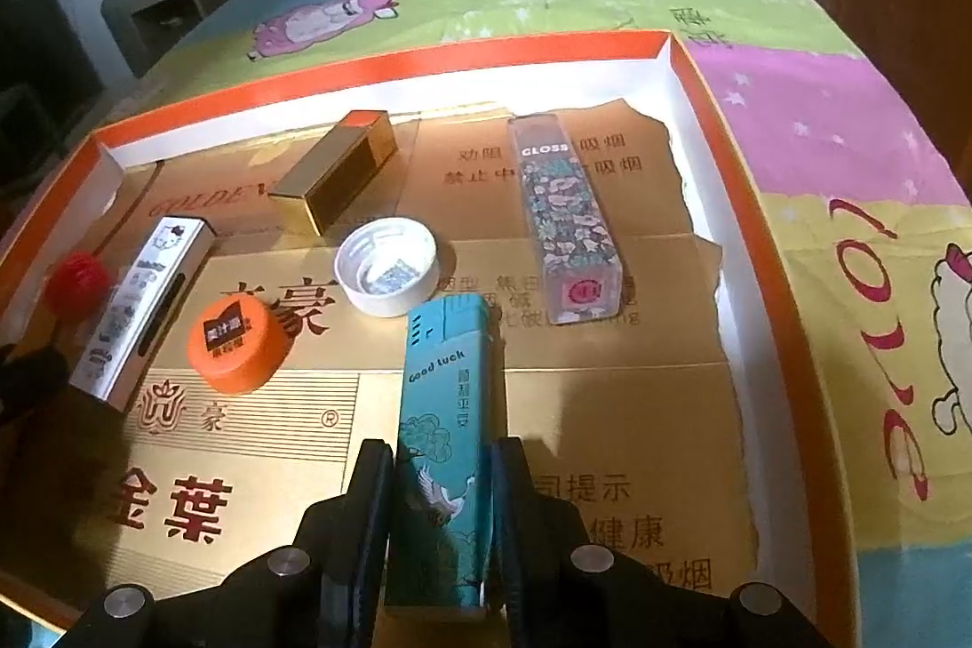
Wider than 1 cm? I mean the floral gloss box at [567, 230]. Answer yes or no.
yes
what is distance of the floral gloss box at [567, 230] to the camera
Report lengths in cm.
14.3 cm
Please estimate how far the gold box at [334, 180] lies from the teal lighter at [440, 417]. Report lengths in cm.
10.3 cm
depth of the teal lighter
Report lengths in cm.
12.7 cm
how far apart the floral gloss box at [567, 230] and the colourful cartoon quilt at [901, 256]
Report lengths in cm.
12.8 cm
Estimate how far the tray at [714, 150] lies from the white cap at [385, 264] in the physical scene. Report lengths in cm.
11.1 cm
